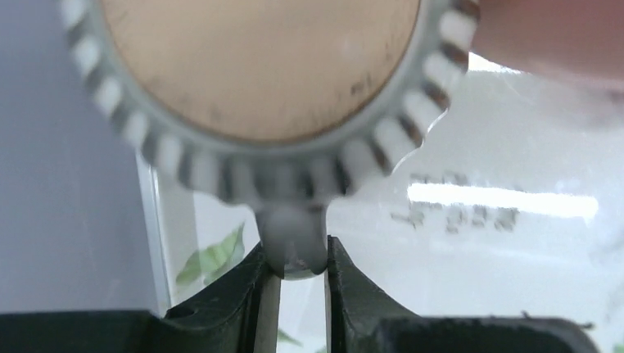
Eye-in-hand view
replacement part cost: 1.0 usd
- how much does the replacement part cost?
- 1.0 usd
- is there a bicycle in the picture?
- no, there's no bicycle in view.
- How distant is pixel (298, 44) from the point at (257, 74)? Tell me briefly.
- Looks like 0.4 in.
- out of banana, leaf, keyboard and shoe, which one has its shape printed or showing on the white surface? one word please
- leaf
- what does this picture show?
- a close-up of a dark gripper by a grey piece with a ridged round rim and a tan face, over a shiny white surface with some green leaf shapes.
